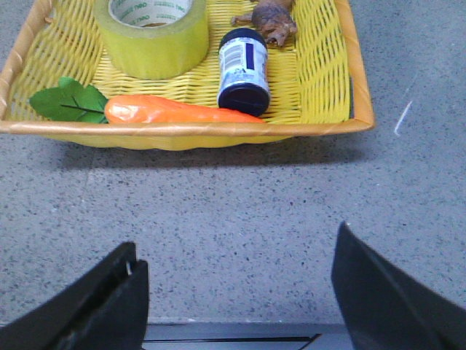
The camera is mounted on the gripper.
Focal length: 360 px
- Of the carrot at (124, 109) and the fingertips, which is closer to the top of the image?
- The carrot at (124, 109)
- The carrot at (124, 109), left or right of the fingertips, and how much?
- Left by 9 cm
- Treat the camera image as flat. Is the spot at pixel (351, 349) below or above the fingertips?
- Below
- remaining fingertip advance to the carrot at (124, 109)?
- Approximately 19 cm
